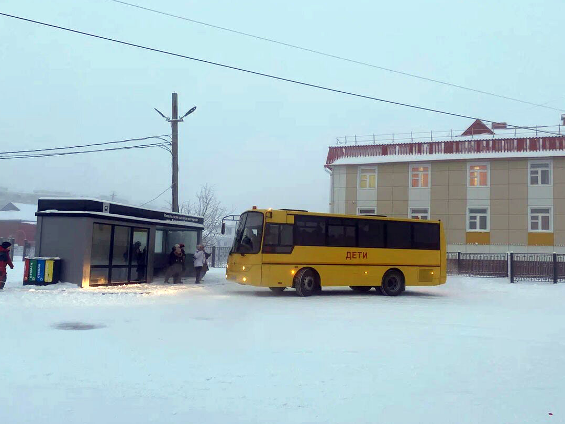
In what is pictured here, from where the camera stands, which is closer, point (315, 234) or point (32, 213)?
point (315, 234)

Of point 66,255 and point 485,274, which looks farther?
point 485,274

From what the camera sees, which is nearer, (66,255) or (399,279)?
(66,255)

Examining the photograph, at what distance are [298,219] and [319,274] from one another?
7.03 feet

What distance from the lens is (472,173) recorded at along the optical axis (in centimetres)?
3583

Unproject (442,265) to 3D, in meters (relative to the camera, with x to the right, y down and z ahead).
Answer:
(6.44, 2.15, 21.94)

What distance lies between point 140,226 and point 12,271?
406 inches

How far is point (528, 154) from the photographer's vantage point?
34304 millimetres

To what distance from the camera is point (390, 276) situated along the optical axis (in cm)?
2091

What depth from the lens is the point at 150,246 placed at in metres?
20.9

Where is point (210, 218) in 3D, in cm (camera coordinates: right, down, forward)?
(-701, 66, 5270)

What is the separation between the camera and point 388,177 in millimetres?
37774

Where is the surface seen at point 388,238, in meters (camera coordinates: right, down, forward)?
(4.09, 1.01, 20.96)

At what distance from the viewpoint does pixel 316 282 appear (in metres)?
19.8

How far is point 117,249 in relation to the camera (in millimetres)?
19309

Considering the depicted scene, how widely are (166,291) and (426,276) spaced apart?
10.2 metres

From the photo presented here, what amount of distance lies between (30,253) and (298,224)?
3088 cm

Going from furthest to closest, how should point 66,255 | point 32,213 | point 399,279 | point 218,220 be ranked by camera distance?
point 32,213, point 218,220, point 399,279, point 66,255

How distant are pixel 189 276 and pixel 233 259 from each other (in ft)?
18.3

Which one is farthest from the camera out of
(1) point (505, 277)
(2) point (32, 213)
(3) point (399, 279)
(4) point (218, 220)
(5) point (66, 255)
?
(2) point (32, 213)

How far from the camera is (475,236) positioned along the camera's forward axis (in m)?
35.5

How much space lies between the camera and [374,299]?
63.3 feet

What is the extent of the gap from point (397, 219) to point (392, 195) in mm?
16630
